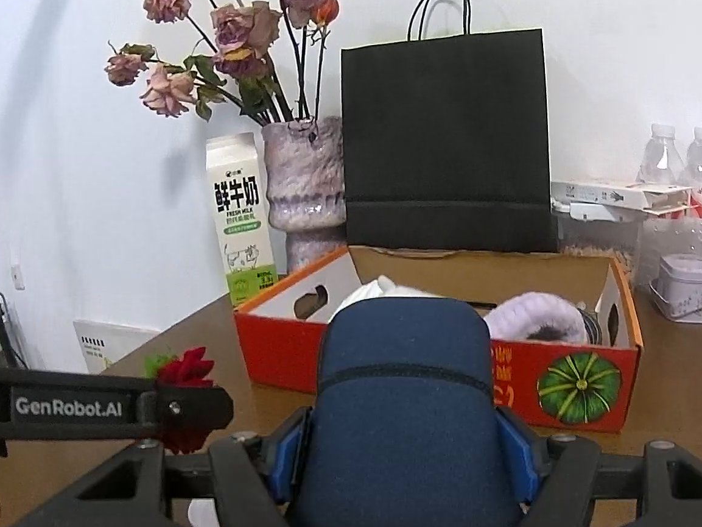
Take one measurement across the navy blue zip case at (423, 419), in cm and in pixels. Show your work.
Real size ≈ 5.3 cm
Endpoints: (312, 419), (496, 419)
Size in pixels = 496 − 312 = 184 px
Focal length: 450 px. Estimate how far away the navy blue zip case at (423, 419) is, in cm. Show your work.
Depth = focal length × real size ÷ size in pixels = 450 × 5.3 ÷ 184 = 13.0 cm
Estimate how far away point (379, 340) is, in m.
0.15
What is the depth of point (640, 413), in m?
0.31
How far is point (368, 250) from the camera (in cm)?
56.1
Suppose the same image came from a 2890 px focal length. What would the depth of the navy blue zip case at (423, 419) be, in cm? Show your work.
Depth = focal length × real size ÷ size in pixels = 2890 × 5.3 ÷ 184 = 83.2 cm
